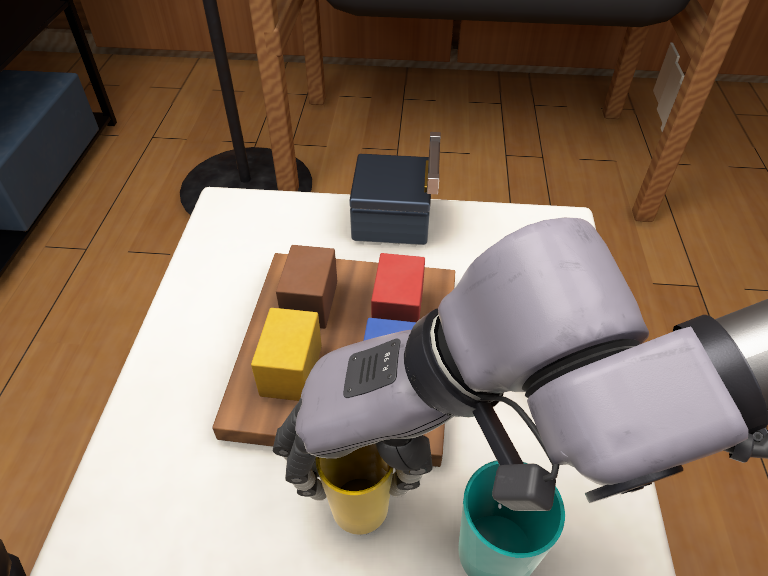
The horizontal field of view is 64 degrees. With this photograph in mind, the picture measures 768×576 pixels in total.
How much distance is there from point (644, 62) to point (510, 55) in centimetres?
54.3

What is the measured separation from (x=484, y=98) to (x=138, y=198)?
1374 millimetres

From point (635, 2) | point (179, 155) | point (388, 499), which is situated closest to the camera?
point (388, 499)

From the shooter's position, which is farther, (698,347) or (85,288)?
(85,288)

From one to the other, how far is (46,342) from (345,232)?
124.5 centimetres

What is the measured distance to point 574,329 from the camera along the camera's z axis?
0.892 feet

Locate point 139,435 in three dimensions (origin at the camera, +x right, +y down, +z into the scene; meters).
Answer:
(-0.219, 0.132, 0.546)

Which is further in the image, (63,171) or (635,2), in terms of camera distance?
(63,171)

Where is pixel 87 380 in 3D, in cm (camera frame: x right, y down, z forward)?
(-74.6, 23.3, 153.6)

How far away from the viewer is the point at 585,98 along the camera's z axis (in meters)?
2.459

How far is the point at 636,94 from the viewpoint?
248.2 centimetres

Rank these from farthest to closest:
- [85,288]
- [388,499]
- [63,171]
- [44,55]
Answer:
1. [44,55]
2. [63,171]
3. [85,288]
4. [388,499]

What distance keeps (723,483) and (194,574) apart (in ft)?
4.221

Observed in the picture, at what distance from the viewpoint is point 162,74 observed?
8.444 feet

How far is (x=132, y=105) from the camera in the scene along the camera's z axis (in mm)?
2408

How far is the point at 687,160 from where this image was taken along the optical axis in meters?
2.178

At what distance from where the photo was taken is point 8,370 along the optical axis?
155.5cm

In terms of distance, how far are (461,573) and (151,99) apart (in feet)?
7.906

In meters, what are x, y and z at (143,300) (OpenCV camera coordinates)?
(-0.677, 0.035, 1.717)

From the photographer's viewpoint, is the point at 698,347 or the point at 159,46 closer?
the point at 698,347

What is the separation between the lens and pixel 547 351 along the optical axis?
27.5 cm

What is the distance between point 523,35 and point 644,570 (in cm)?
235.2

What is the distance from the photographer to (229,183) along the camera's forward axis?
2014 mm
